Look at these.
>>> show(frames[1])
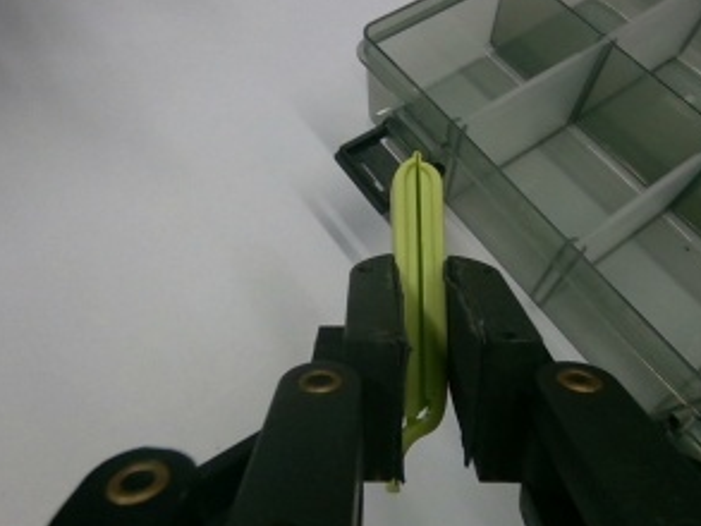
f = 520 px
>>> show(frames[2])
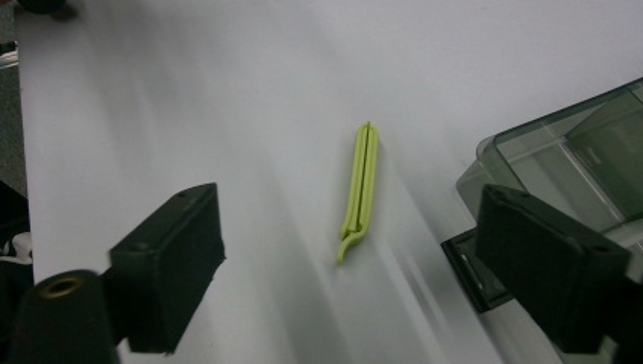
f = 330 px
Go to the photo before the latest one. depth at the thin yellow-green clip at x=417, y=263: 3.5 inches.
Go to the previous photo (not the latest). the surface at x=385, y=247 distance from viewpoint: 7.1 inches.
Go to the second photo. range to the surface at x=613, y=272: 2.4 inches.
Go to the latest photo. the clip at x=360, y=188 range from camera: 5.6 inches.
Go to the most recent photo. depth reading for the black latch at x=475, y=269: 4.6 inches.
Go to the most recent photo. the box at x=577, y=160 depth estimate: 6.2 inches.
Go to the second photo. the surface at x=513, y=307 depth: 5.3 inches.
